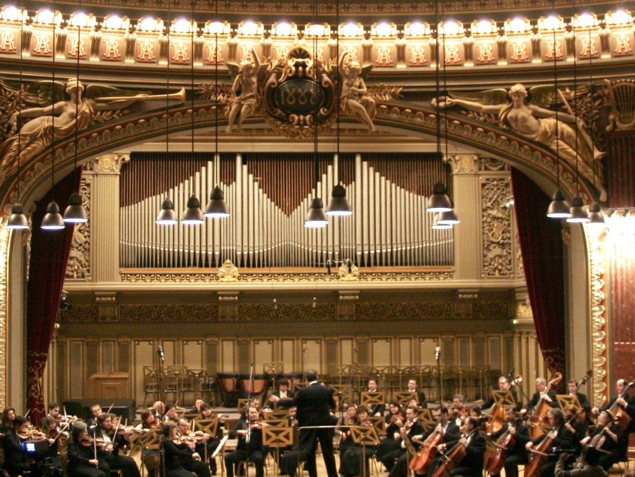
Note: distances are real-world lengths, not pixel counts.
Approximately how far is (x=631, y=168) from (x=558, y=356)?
3776 millimetres

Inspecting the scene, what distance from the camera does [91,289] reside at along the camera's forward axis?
25.0 meters

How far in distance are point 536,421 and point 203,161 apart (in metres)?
10.2

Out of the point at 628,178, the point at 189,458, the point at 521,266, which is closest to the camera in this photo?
the point at 189,458

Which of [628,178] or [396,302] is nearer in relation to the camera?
[628,178]

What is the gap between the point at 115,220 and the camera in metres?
25.4

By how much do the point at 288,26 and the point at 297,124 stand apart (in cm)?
167

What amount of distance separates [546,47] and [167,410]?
850cm

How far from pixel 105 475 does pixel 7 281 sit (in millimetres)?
4291

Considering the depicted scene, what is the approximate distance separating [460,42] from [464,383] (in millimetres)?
8034

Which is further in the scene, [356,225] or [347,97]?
[356,225]

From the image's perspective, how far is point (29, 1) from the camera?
19527mm

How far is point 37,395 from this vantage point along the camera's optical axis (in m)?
21.3

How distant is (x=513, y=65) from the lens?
69.6 feet

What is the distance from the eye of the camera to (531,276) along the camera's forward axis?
74.9 feet

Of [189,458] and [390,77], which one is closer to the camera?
[189,458]

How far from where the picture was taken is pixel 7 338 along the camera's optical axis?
1998 cm

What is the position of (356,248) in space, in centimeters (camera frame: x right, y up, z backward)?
(79, -20, -2622)

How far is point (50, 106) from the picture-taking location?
66.2 feet

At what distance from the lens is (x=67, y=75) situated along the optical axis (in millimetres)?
20433

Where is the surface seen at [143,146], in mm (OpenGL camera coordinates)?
(-3406, 1809, -25243)

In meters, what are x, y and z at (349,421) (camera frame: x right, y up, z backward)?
(0.48, -2.71, -19.46)

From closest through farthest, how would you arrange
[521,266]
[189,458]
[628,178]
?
[189,458]
[628,178]
[521,266]
